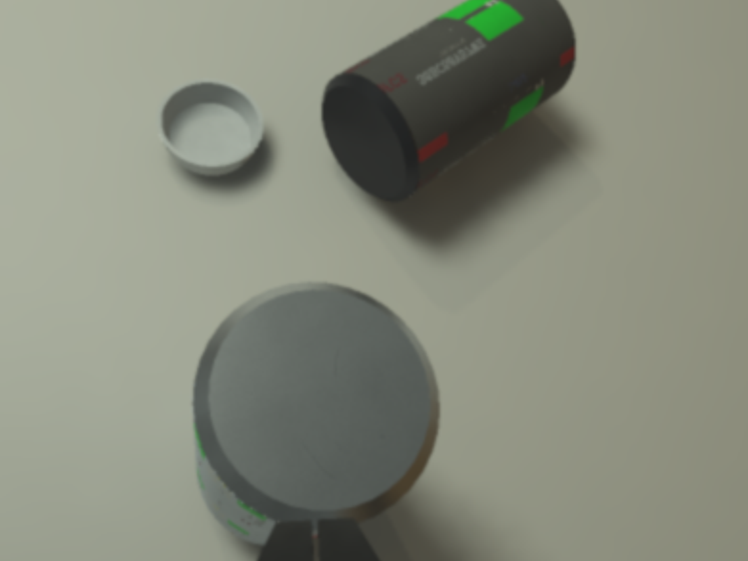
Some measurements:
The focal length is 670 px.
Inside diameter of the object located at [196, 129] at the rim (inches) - 1.9 inches
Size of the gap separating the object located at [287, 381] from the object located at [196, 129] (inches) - 4.2 inches
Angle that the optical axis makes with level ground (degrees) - 62 degrees
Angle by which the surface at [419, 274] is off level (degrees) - 0 degrees
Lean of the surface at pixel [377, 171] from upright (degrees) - 0 degrees
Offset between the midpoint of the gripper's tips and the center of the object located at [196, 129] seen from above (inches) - 7.9 inches
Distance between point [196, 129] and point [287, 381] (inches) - 8.1 inches
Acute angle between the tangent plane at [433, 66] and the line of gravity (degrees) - 90 degrees
